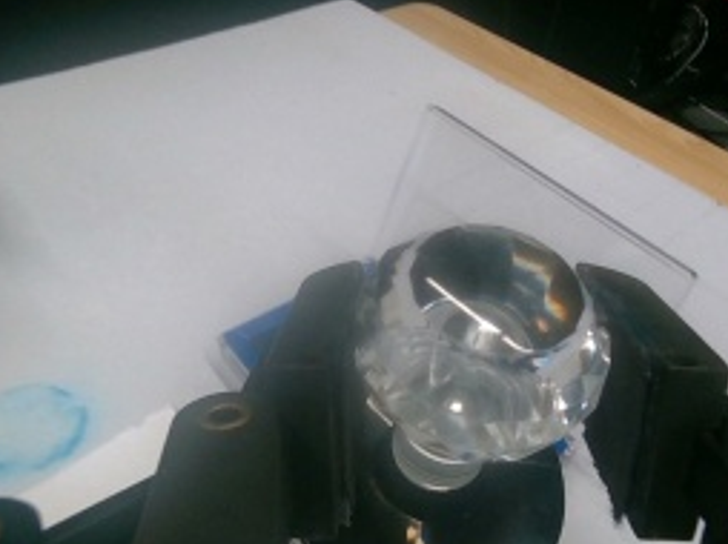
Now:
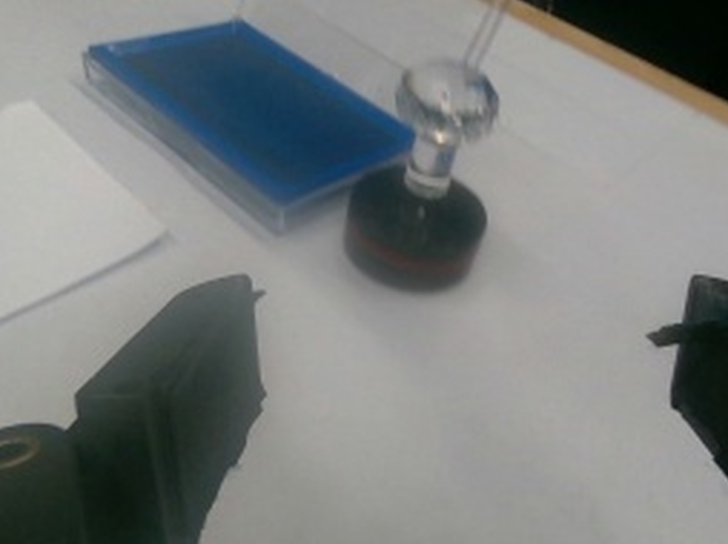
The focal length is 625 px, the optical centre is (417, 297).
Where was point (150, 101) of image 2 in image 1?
hidden
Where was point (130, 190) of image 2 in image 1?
hidden
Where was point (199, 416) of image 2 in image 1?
on the gripper
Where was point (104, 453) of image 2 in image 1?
on the gripper
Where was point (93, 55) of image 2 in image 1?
[226, 342]
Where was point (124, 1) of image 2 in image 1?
[263, 227]
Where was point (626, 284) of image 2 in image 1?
out of view
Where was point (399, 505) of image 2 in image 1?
out of view
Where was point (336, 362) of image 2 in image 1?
out of view
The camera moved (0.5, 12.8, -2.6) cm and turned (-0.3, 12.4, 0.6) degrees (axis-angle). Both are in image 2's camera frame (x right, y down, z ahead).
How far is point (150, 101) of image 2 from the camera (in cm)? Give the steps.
Same point in image 1: hidden, so can't triangulate
Depth: about 26.2 cm
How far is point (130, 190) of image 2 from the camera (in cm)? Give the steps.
Same point in image 1: hidden, so can't triangulate
Depth: about 24.0 cm
